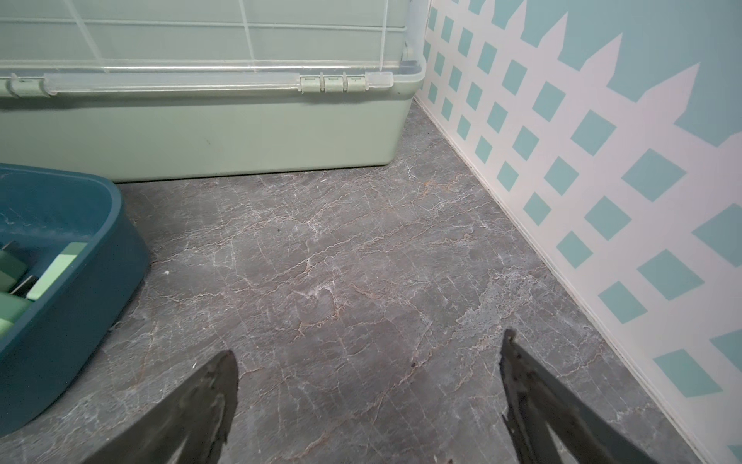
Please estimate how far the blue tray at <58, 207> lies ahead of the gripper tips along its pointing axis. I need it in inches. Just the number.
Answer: 5.4
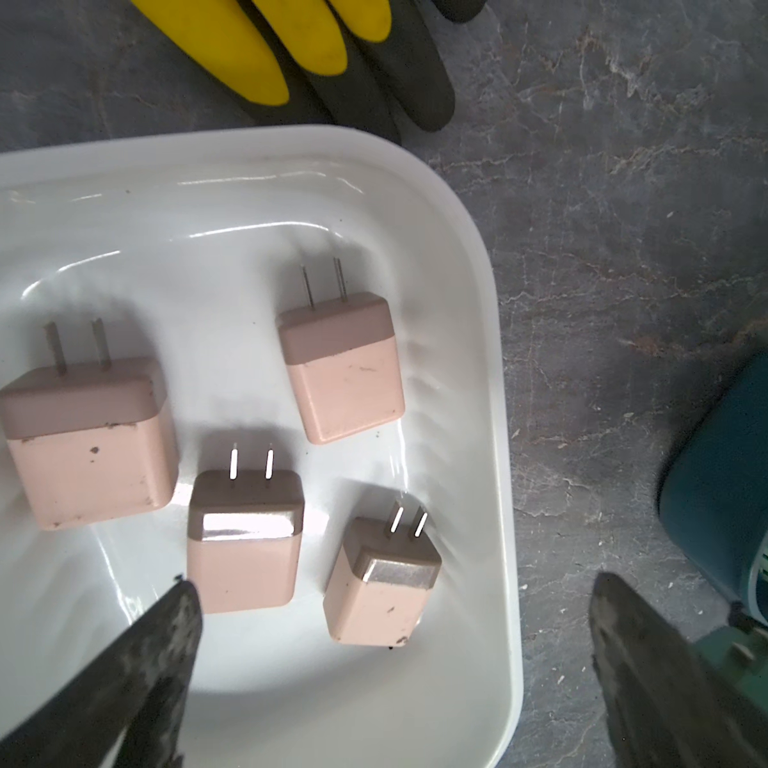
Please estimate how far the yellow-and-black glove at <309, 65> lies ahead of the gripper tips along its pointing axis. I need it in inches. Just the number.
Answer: 3.9
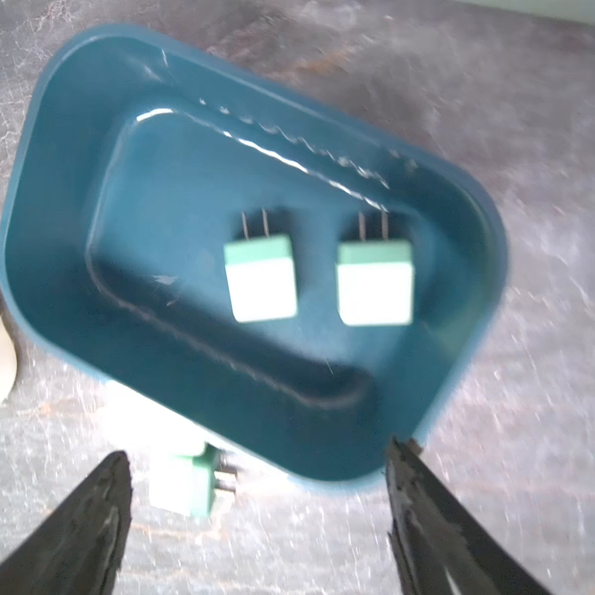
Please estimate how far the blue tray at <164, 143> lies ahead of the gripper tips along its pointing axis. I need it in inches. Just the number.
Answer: 7.3
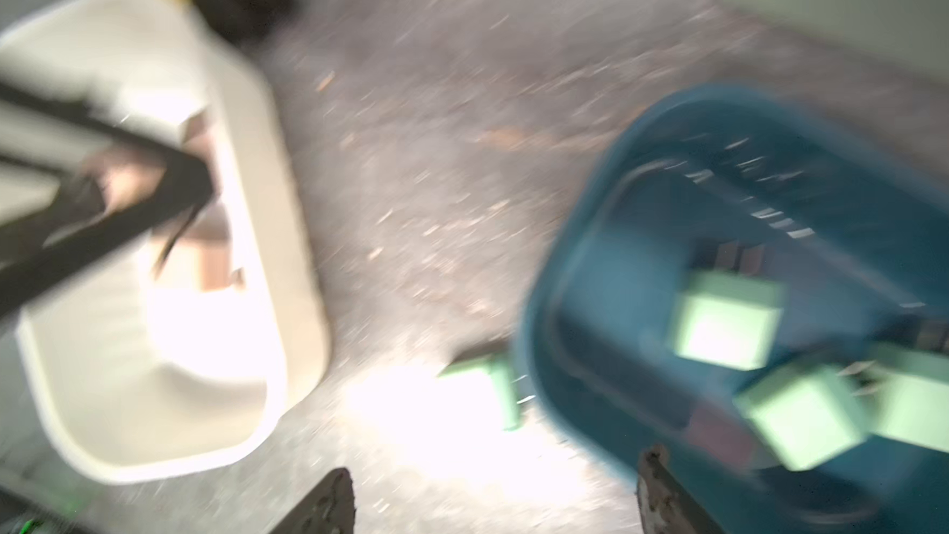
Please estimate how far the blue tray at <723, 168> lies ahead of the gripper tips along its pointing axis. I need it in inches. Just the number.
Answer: 6.0
